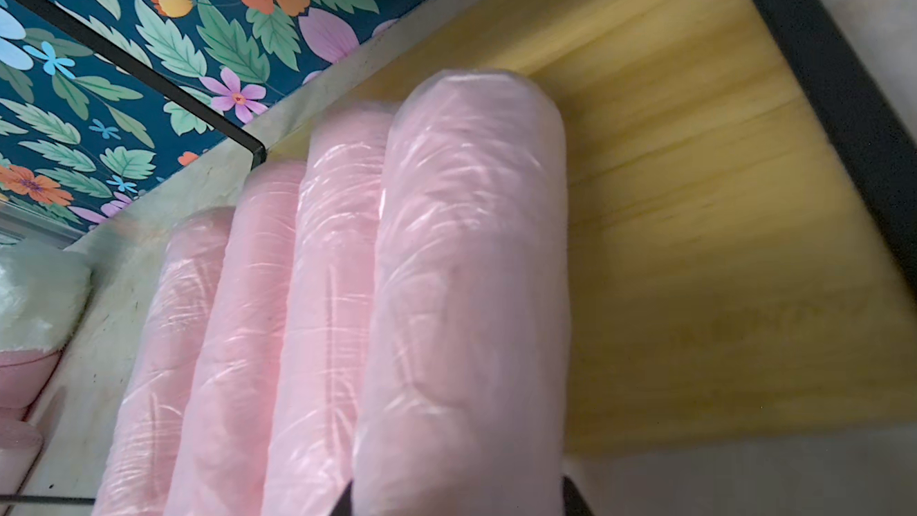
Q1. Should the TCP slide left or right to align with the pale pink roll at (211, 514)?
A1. left

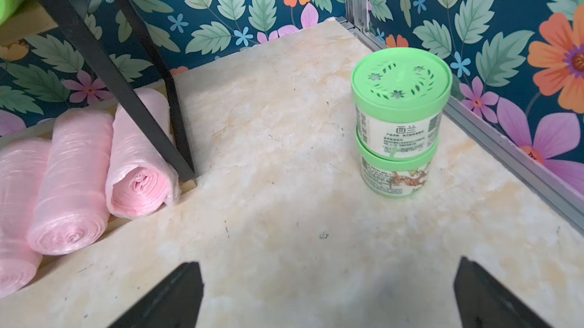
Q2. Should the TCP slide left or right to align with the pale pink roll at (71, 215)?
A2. left

